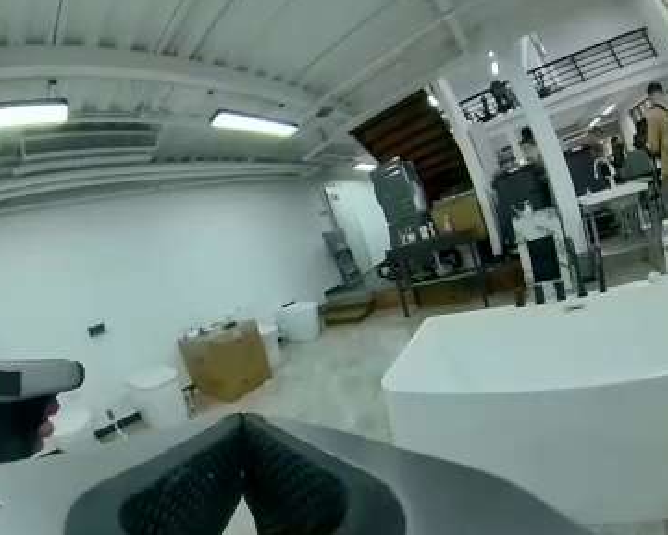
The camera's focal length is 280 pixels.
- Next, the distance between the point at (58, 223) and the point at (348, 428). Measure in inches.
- 126.8 in
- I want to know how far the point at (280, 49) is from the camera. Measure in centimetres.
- 214.3 cm
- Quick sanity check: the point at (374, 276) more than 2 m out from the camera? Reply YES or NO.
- YES
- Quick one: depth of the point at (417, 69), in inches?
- 126.8 in
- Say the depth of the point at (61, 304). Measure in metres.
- 1.835 m
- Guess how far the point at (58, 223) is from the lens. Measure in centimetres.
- 192.1 cm
